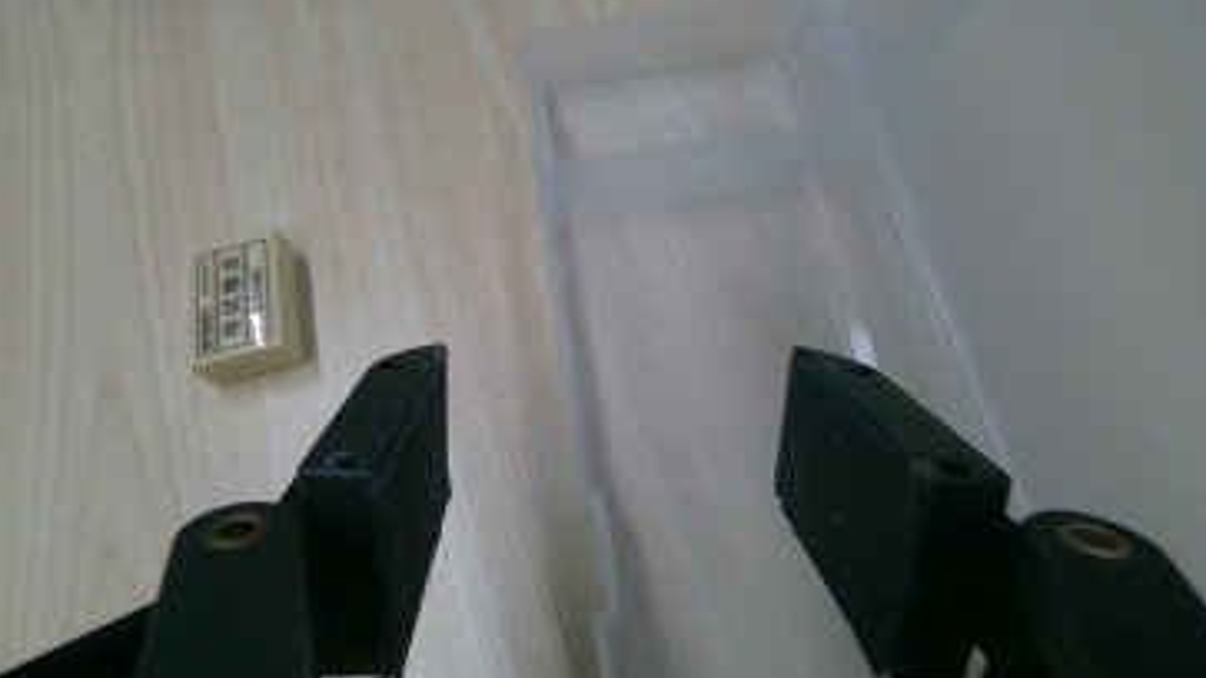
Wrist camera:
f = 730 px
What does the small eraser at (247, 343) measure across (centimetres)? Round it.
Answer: ~2 cm
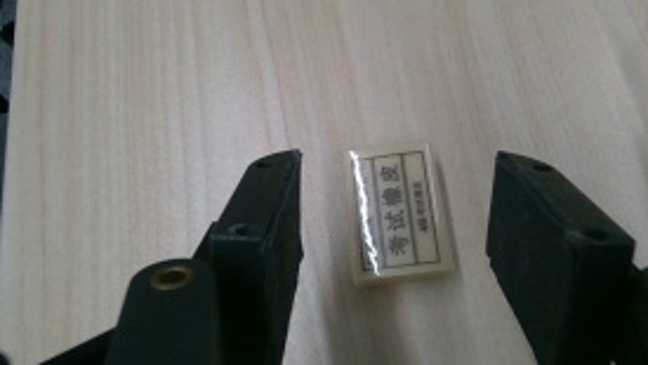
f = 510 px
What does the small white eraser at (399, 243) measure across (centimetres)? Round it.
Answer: ~2 cm
